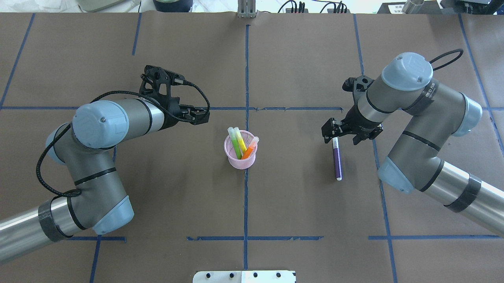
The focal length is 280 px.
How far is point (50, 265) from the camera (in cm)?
72.7
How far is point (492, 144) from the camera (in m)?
0.860
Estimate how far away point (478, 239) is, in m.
0.764
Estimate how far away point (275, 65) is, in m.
0.959
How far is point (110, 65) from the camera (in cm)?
94.6
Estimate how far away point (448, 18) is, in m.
1.037
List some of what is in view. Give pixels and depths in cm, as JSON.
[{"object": "aluminium frame post", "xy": [246, 8], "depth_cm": 99.4}, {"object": "steel cup", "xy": [411, 6], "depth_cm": 107.4}]
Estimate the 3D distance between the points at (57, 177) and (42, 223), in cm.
39.9
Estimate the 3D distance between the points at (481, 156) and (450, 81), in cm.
26.6
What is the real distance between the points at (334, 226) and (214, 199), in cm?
34.6
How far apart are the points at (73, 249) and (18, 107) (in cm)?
51.0
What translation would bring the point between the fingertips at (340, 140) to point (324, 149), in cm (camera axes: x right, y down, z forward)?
-2.8, 2.6, 6.2
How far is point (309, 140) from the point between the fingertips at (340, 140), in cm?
9.9
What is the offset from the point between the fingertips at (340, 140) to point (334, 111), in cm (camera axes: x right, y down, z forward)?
1.5, -9.6, 10.5
